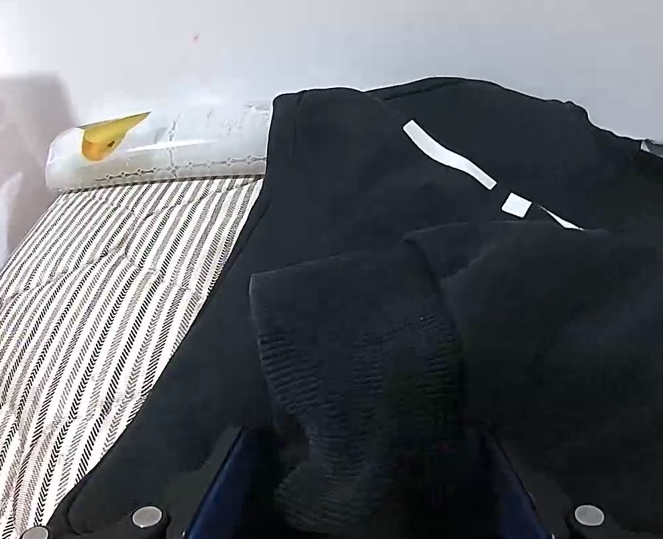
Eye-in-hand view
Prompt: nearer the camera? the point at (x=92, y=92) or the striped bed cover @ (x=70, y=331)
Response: The nearer one is the striped bed cover @ (x=70, y=331).

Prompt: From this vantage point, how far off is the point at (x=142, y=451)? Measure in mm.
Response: It's about 117 millimetres away.

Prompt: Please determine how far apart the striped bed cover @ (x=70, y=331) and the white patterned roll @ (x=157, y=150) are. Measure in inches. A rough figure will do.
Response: Around 7 inches, point to point.

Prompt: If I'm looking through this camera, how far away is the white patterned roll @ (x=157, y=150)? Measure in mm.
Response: Roughly 292 millimetres from the viewpoint.

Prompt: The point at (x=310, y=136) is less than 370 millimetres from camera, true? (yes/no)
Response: yes

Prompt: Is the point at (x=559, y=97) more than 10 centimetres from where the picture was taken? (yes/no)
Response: yes

